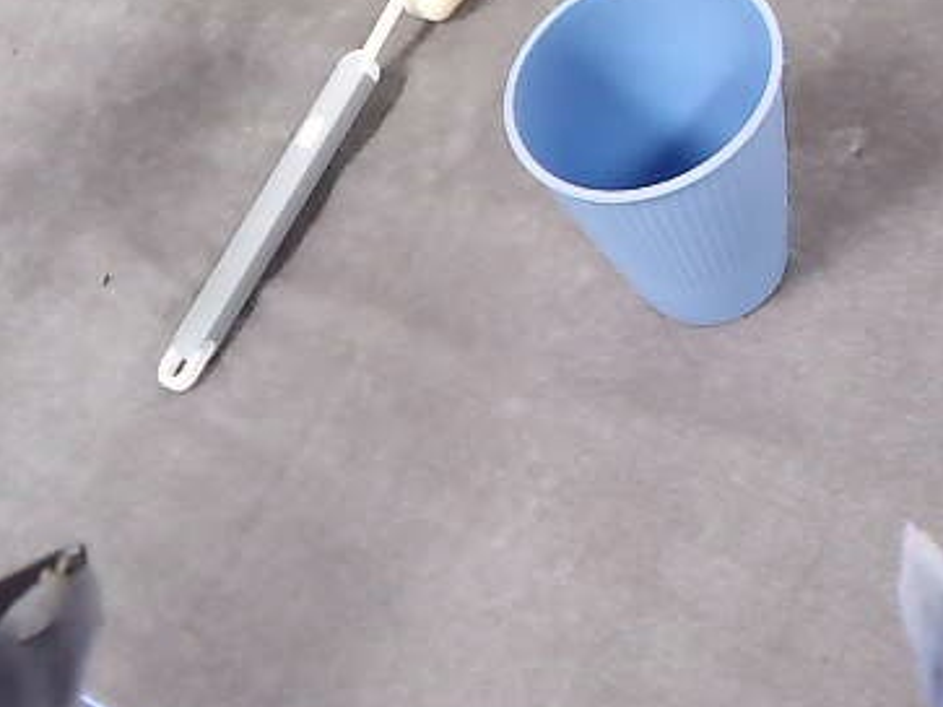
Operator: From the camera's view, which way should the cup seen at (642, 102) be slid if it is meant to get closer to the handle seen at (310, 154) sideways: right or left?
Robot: left
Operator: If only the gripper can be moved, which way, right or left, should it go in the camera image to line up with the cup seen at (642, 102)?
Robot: right
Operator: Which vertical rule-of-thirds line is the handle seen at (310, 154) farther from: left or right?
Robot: right
